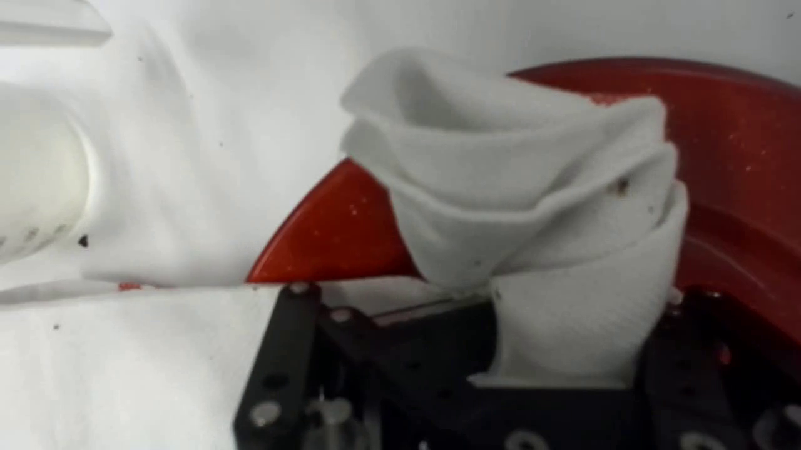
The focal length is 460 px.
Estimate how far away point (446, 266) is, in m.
0.136
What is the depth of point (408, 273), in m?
0.149
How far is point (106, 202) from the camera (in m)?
0.194
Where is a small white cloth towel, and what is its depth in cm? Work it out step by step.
Position in the image: (524, 170)
Edge pixels: (392, 204), (676, 262)
Apparent span = √((676 - 392)² + (262 - 204)²) = 290 px
True span ≈ 7.5 cm
Depth = focal length × true span / apparent span = 460 × 7.5 / 290 = 11.9 cm
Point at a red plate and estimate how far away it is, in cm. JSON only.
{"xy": [733, 108], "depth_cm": 12.0}
